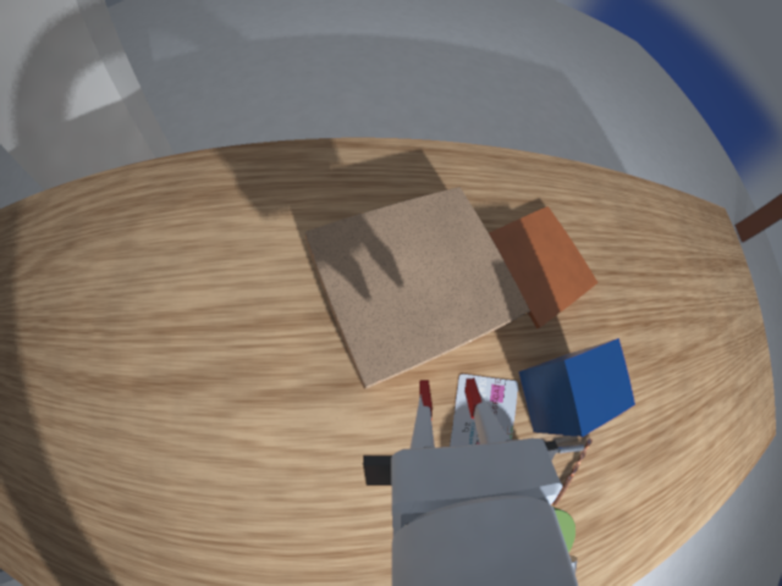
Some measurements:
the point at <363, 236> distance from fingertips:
12.9 cm.
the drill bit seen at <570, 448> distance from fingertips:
16.0 cm.
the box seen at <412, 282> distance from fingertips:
8.5 cm.
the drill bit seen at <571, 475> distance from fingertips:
17.5 cm.
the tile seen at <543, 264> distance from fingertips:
17.7 cm.
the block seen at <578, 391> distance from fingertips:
9.7 cm.
